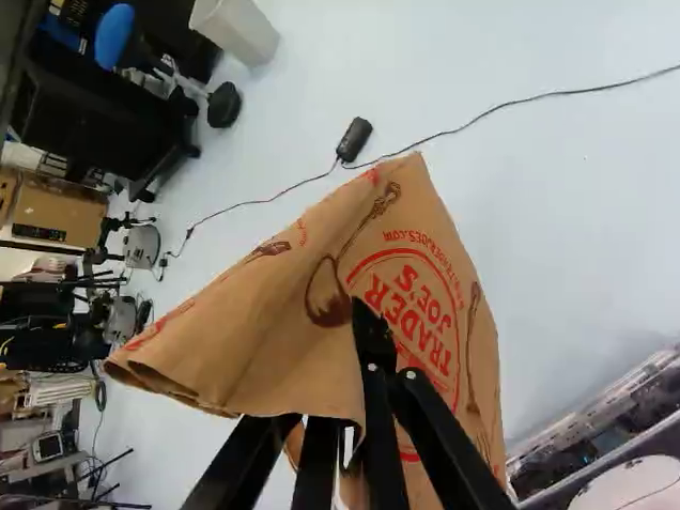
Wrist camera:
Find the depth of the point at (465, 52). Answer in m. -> 0.91 metres
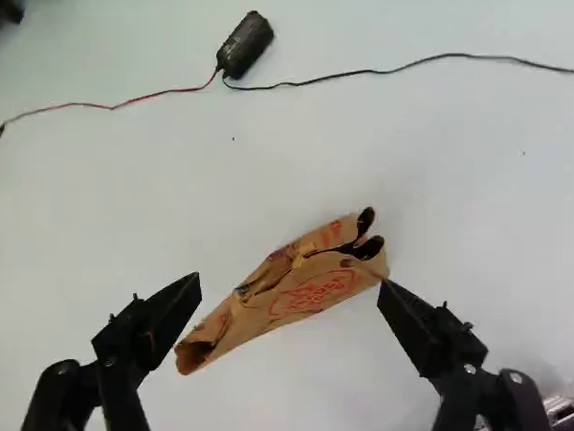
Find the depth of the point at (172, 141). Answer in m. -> 0.80 metres
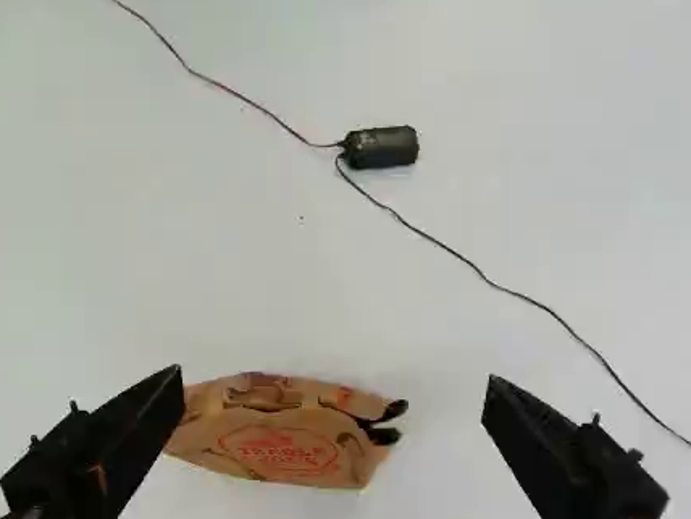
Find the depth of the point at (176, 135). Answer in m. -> 1.01 metres
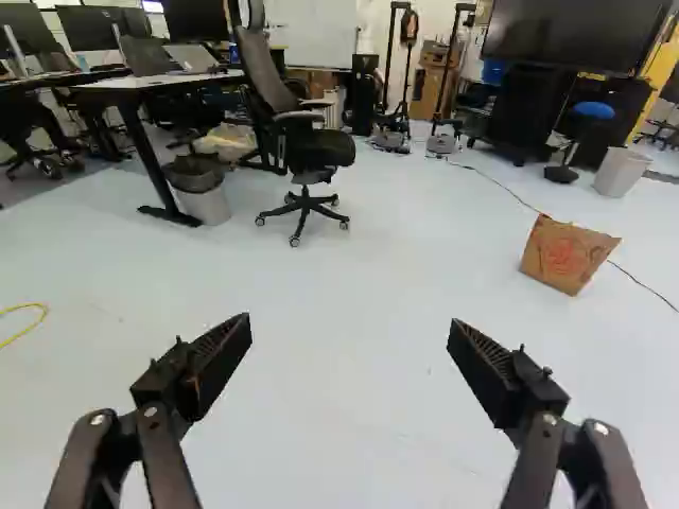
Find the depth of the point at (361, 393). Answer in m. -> 0.94 metres
